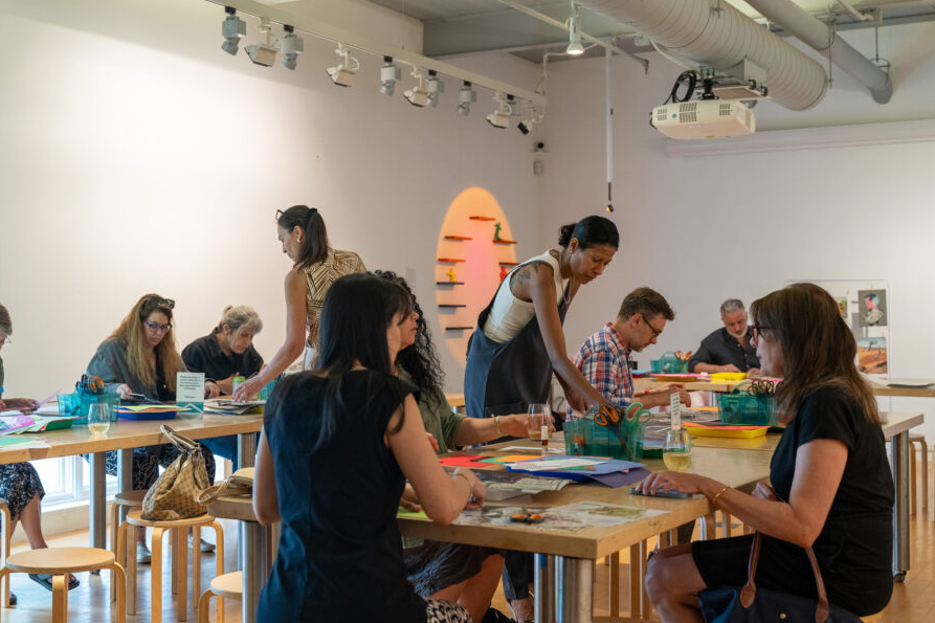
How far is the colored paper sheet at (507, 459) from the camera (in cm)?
284.6
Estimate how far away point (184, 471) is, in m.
3.783
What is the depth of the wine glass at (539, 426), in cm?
298.2
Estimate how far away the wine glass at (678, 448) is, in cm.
264.5
